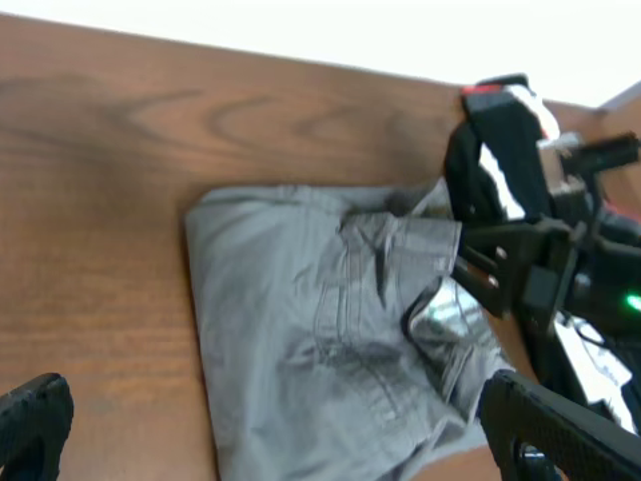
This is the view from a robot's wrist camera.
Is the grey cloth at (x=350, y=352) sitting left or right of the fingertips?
right
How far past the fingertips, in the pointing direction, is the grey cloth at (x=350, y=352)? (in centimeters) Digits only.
19.6
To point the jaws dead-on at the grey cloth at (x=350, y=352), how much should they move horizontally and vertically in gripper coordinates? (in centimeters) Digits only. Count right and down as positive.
(5.6, 15.5)
